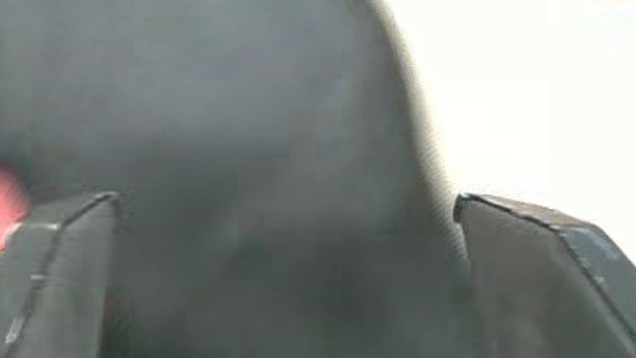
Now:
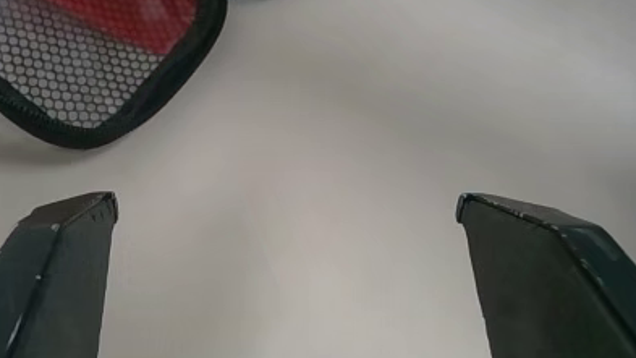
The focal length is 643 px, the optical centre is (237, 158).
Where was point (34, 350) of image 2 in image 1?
on the gripper
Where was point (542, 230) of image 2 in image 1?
on the gripper
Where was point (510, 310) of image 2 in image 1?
on the gripper
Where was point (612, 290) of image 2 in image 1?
on the gripper
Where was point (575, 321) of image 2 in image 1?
on the gripper
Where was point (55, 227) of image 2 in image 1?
on the gripper
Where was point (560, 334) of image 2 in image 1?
on the gripper
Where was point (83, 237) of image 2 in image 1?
on the gripper
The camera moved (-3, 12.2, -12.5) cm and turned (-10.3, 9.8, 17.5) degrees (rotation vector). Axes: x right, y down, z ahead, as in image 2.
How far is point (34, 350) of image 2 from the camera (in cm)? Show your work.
Same point in image 1: it moves with the camera, so can't triangulate
Depth ≈ 6.4 cm
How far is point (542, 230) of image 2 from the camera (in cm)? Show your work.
Same point in image 1: it moves with the camera, so can't triangulate
Depth ≈ 7.8 cm
